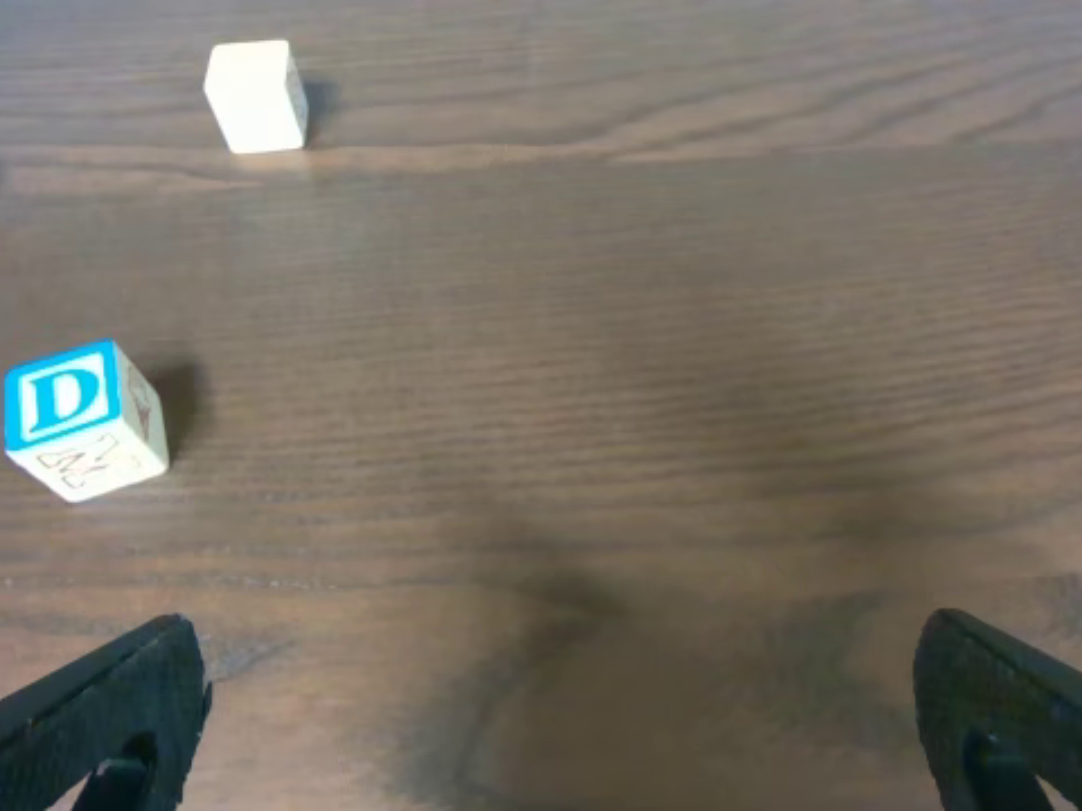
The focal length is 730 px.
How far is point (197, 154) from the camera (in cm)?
29.6
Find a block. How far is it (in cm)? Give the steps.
Position in the image: (86, 440)
Endpoints: (59, 355), (105, 492)
Span in pixels = √((105 - 59)² + (492 - 355)²) = 145 px
True span ≈ 4.1 cm
Depth = focal length · true span / span in pixels = 730 · 4.1 / 145 = 20.6 cm
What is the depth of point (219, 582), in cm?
19.9
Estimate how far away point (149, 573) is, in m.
0.20
